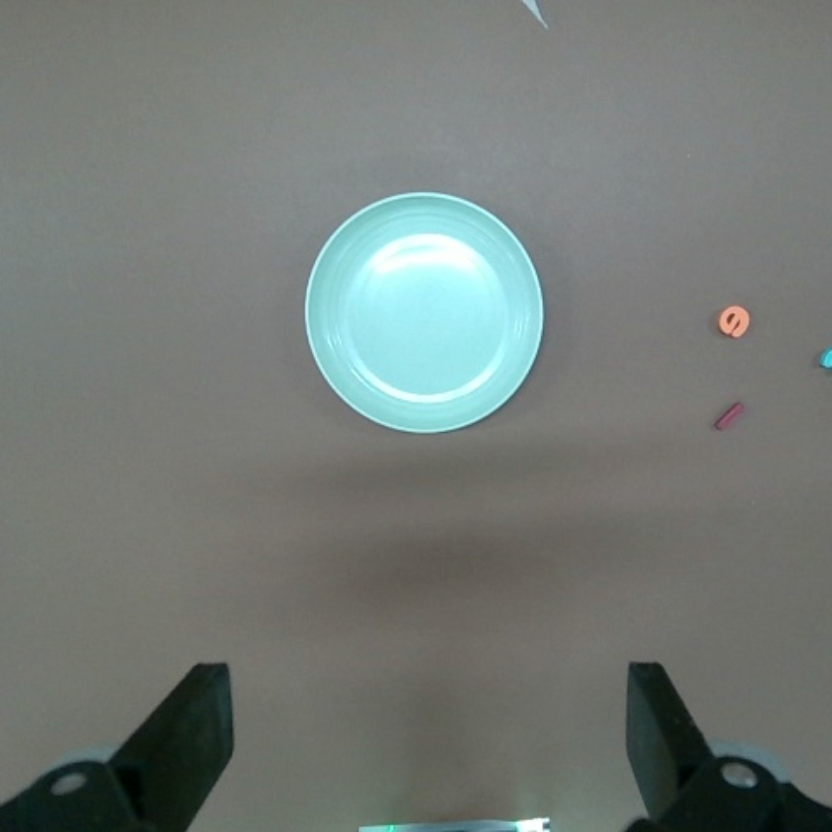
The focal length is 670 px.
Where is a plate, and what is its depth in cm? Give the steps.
Location: (423, 293)
Edge pixels: (340, 228), (509, 397)
Apparent span = √((509 - 340)² + (397 - 228)²) = 239 px
Real span ≈ 19.8 cm
Distance = focal length × real span / apparent span = 670 × 19.8 / 239 = 55.5 cm
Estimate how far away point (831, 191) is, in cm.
56.3
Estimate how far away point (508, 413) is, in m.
0.596
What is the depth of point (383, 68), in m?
0.543
